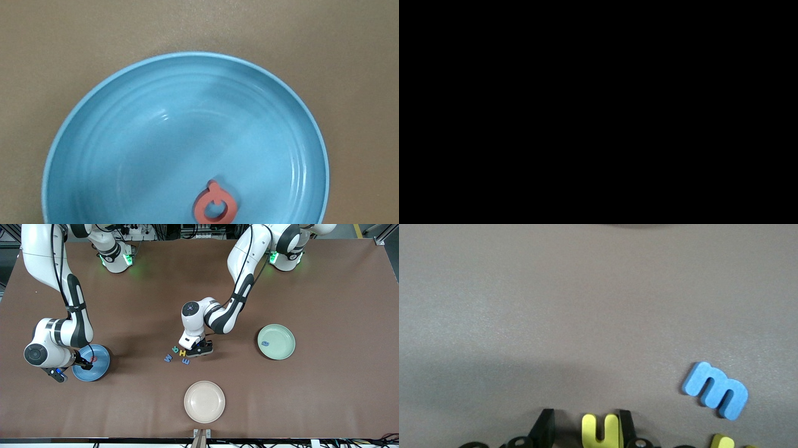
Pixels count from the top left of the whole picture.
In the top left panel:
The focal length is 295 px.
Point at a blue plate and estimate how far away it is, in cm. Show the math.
Position in the image: (135, 143)
Edges: (42, 180), (328, 180)
Apparent size = 328 − 42 = 286 px
True size ≈ 19.4 cm
Depth = focal length × true size ÷ apparent size = 295 × 19.4 ÷ 286 = 20.0 cm
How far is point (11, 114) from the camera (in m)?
0.19
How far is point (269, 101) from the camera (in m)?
0.22
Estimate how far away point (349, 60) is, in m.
0.24
